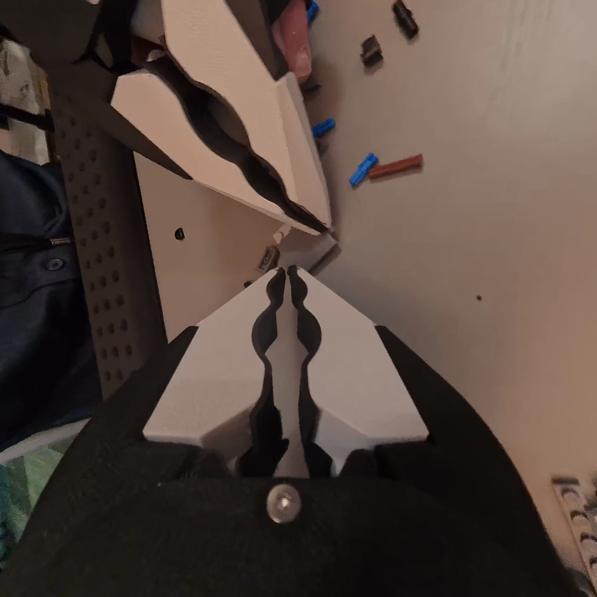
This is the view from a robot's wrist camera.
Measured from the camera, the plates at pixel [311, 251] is 16 centimetres away.
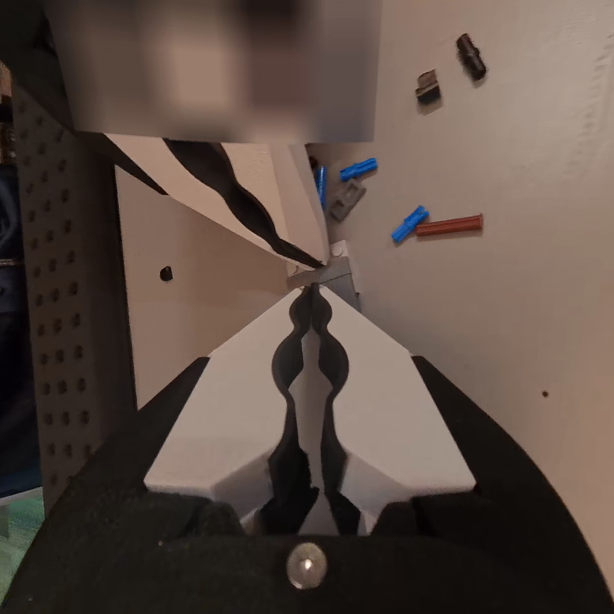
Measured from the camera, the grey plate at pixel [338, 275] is 16 centimetres away.
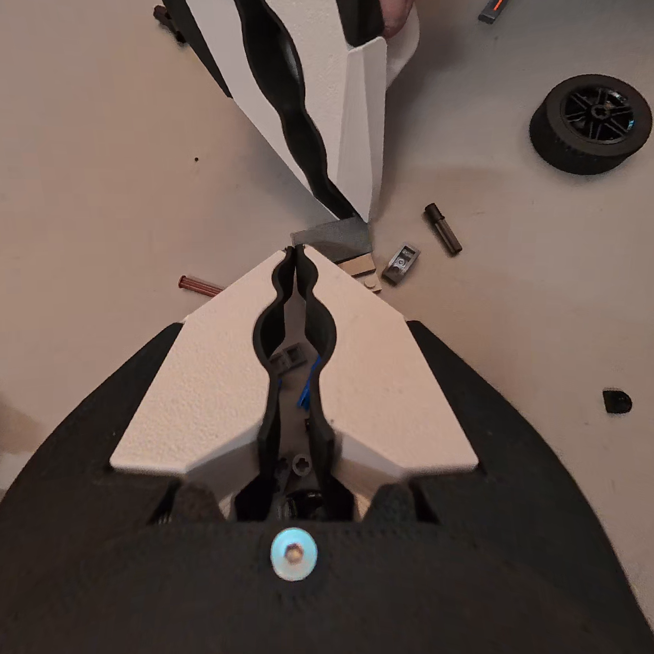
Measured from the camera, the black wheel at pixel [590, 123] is 16 centimetres away.
